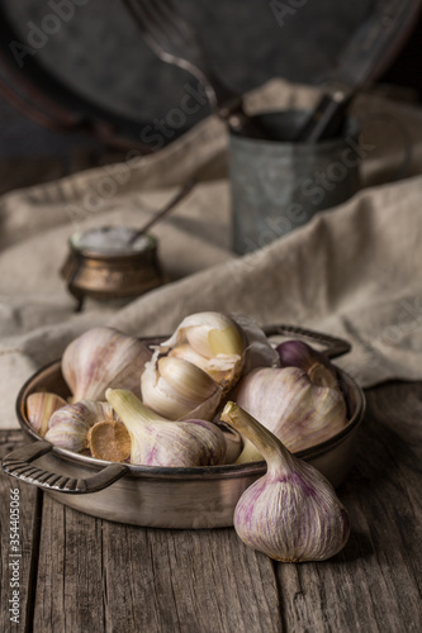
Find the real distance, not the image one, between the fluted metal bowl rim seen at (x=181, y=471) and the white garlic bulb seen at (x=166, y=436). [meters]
Somewhere around 0.021 m.
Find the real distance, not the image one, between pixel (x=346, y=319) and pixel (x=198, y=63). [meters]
Somewhere around 0.222 m.
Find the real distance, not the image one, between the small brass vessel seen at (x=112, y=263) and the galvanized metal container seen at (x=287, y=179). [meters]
Somewhere around 0.133 m.
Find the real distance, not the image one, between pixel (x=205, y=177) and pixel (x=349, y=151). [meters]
Somewhere around 0.211 m.
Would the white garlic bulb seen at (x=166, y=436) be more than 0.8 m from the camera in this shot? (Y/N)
N
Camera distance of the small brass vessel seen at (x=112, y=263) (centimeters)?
82.6 cm or so.
